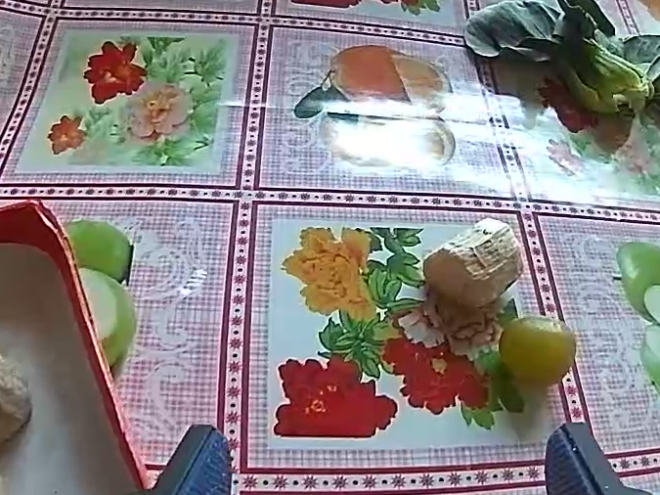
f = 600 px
Considering only the image's vertical axis, the way the small yellow-green fruit near (535, 349) lies from the beige cut chunk is down.
Pushing the red-rimmed tray near (56, 251) to the leafy green vegetable moves it, in depth from the camera, farther
the on-screen vertical direction for getting the small yellow-green fruit near (535, 349) to the leafy green vegetable is up
Pushing the small yellow-green fruit near (535, 349) to the leafy green vegetable moves it, in depth from the camera, farther
In image terms, the vertical direction the red-rimmed tray near (56, 251) must move to reach the leafy green vegetable is up.
If the robot picked up the beige cut chunk, it would carry it to the red-rimmed tray near (56, 251) by moving it to the left in the frame.
